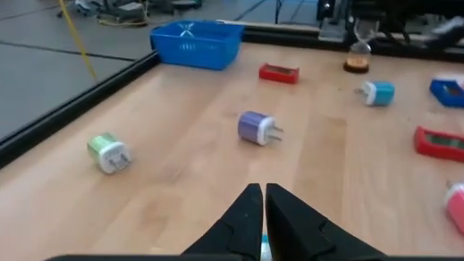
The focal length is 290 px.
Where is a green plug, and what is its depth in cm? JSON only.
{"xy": [106, 153], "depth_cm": 28.7}
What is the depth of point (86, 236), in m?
0.24
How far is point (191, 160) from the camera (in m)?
0.32
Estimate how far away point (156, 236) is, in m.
0.24
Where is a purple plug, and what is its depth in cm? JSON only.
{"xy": [255, 128], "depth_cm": 32.7}
